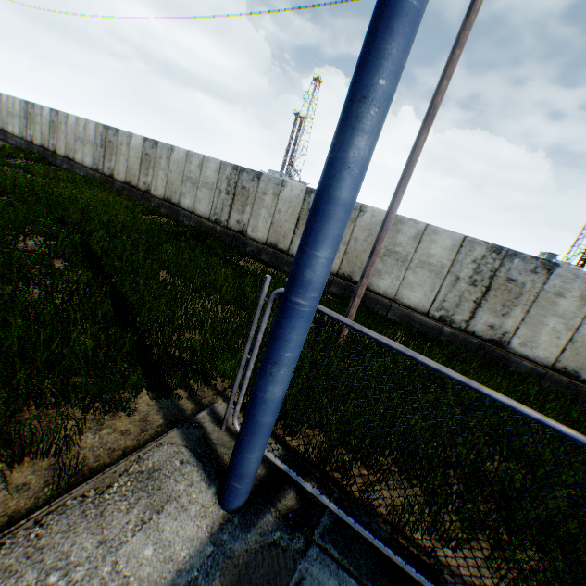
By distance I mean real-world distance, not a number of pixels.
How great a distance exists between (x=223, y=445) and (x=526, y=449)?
18.5 feet

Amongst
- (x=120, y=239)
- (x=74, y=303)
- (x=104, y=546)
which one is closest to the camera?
(x=104, y=546)

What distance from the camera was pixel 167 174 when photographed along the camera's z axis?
52.8 ft

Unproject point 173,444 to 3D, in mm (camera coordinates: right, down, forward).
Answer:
(-1424, 1808, 3520)

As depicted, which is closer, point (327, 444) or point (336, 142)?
point (336, 142)

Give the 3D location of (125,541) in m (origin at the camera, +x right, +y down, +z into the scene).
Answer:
(-1.44, 2.13, 2.53)

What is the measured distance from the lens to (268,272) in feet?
35.8

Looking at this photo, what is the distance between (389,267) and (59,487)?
10301 mm

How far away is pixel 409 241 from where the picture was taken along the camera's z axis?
10.4 metres

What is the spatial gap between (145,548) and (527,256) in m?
10.9

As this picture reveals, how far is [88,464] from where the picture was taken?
10.5ft

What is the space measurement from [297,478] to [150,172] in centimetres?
1799

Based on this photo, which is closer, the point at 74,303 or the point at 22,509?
the point at 22,509

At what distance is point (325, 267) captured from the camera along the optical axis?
224 centimetres

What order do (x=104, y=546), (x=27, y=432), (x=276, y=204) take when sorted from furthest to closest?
(x=276, y=204) → (x=27, y=432) → (x=104, y=546)

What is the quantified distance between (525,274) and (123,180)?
20571 mm

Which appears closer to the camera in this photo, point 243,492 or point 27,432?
point 243,492

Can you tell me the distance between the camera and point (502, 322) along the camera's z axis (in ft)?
30.8

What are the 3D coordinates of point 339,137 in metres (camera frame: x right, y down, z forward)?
(0.31, -1.05, 2.00)

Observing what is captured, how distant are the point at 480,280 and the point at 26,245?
1316 cm

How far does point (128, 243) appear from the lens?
983 centimetres

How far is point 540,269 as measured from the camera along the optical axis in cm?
877

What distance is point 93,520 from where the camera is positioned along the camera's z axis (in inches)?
102
